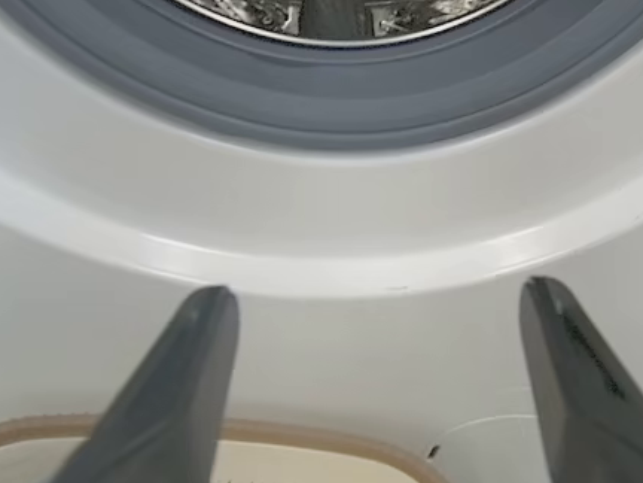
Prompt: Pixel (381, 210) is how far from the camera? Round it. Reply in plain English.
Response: Pixel (381, 210) has a depth from the camera of 13 inches.

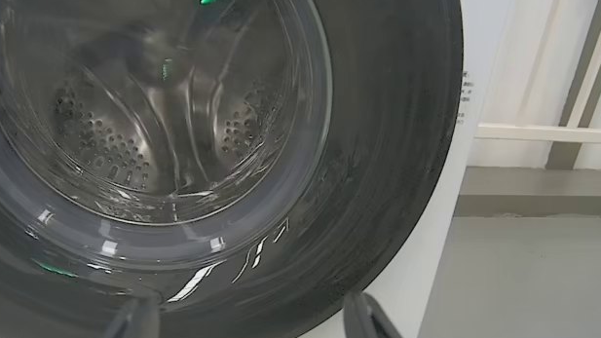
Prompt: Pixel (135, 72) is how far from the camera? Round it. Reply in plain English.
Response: Pixel (135, 72) has a depth from the camera of 16 inches.

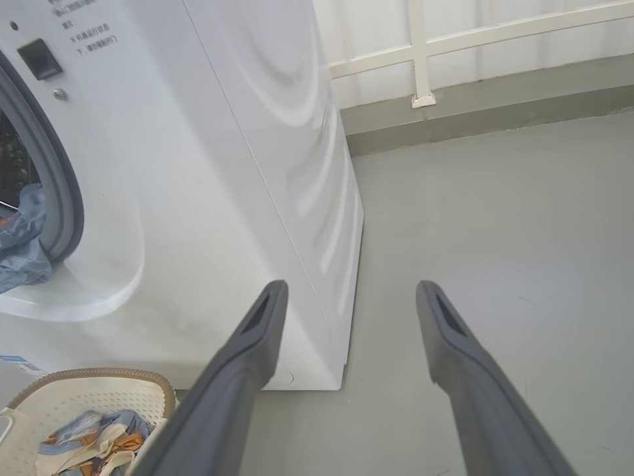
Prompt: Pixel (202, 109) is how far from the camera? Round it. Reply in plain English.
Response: Pixel (202, 109) has a depth from the camera of 8 inches.

